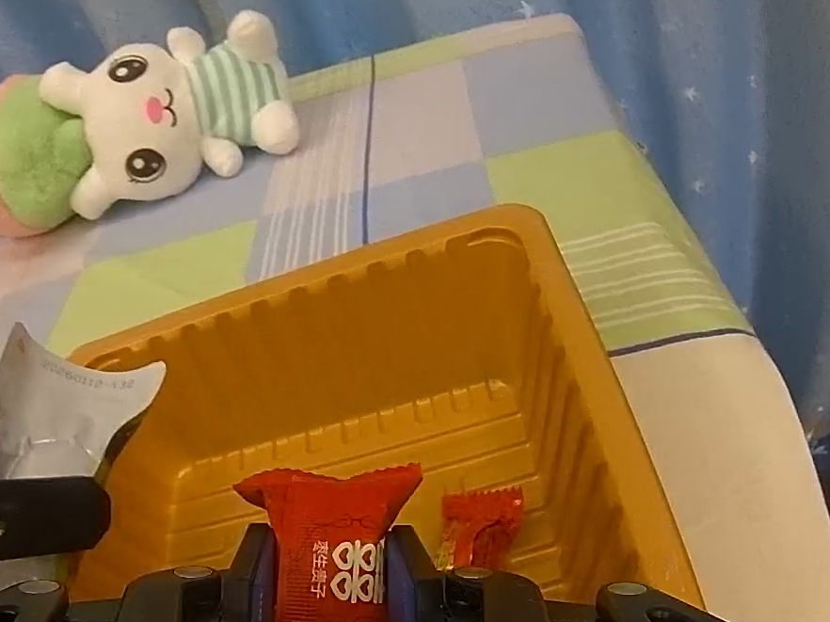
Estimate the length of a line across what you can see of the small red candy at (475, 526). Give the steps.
Real size ~ 2.7 cm
Opposite edges: (443, 526), (520, 528)
Size in pixels = sqrt((520 - 443)**2 + (528 - 526)**2) = 77 px
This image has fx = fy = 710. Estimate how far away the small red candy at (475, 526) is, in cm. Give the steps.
Depth = focal length * real size / size in pixels = 710 * 2.7 / 77 = 24.9 cm
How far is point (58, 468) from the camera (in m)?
0.18
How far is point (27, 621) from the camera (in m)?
0.08
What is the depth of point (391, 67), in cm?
55.6
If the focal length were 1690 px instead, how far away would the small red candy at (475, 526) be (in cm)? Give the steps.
Depth = focal length * real size / size in pixels = 1690 * 2.7 / 77 = 59.3 cm
